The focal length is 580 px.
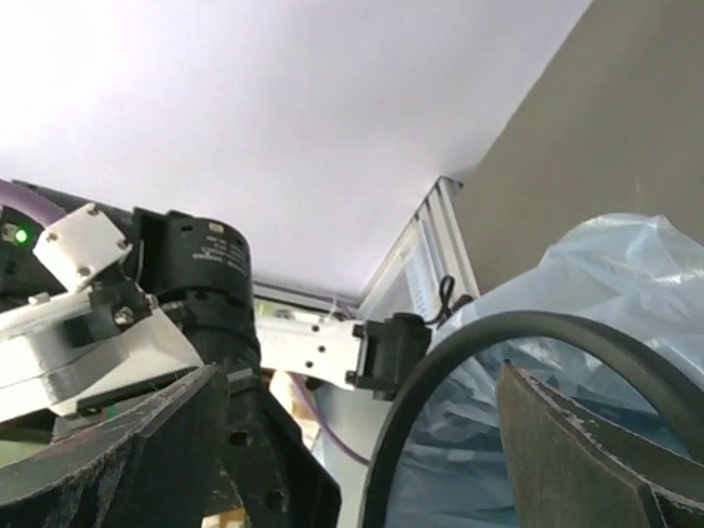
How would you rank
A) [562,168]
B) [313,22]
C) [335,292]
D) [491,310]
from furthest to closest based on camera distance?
[335,292]
[313,22]
[562,168]
[491,310]

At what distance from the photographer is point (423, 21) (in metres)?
0.661

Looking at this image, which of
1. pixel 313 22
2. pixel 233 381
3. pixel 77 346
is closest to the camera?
pixel 77 346

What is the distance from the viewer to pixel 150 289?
0.278 metres

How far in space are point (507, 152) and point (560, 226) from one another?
0.156m

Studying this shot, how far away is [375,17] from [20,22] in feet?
1.220

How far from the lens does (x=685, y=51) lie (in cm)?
47.8

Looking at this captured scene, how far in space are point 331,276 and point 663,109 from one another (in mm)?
567

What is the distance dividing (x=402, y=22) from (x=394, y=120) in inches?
4.90

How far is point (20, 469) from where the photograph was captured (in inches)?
3.24

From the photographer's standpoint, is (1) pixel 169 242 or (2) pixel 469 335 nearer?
(2) pixel 469 335

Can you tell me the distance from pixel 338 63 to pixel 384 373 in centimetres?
36.5

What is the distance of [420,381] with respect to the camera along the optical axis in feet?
0.826

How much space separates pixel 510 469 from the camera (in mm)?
130

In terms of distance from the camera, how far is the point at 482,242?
0.698 m

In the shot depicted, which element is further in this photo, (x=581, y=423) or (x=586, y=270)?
(x=586, y=270)

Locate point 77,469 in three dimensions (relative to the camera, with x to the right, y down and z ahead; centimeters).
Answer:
(-3.8, 2.8, 7.9)

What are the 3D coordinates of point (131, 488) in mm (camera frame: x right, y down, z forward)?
(-33, 34, 86)

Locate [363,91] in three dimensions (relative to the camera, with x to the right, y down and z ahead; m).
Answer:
(0.015, -0.209, 0.717)

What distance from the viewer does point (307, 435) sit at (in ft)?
3.337

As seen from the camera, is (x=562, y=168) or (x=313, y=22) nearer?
(x=562, y=168)

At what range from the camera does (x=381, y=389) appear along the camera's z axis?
0.555 m

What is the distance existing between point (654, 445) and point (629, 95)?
517mm
